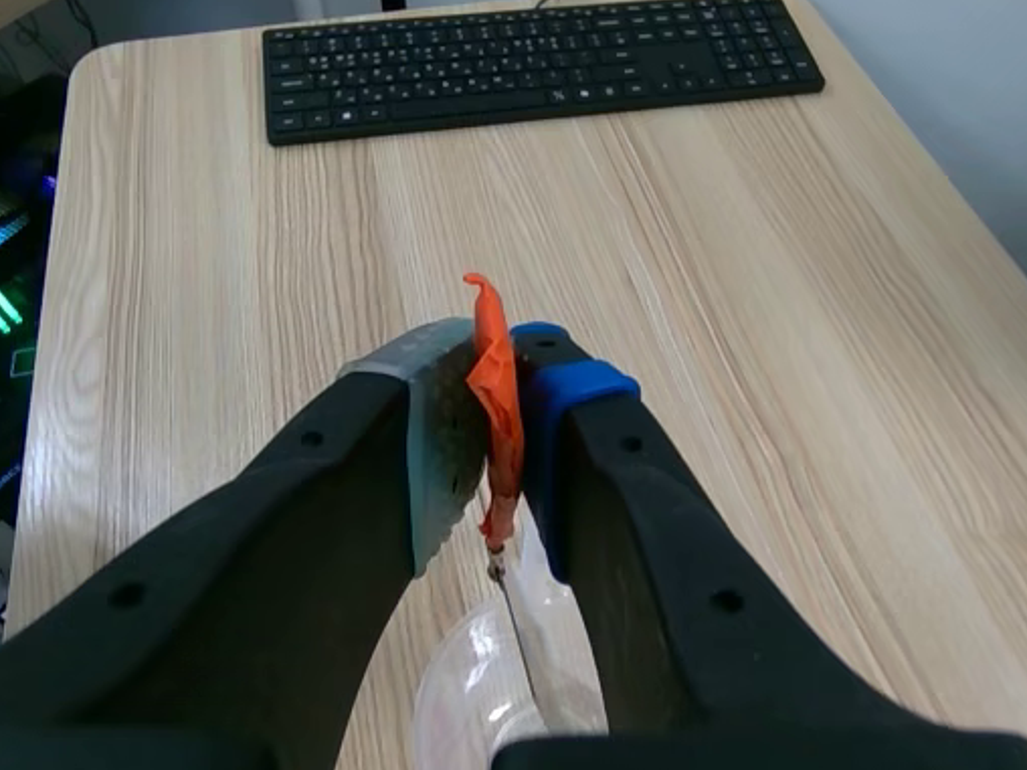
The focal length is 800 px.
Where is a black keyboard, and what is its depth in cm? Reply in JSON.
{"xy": [542, 51], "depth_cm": 61.2}
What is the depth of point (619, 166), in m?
0.560
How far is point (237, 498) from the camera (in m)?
0.076
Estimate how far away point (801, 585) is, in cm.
39.0
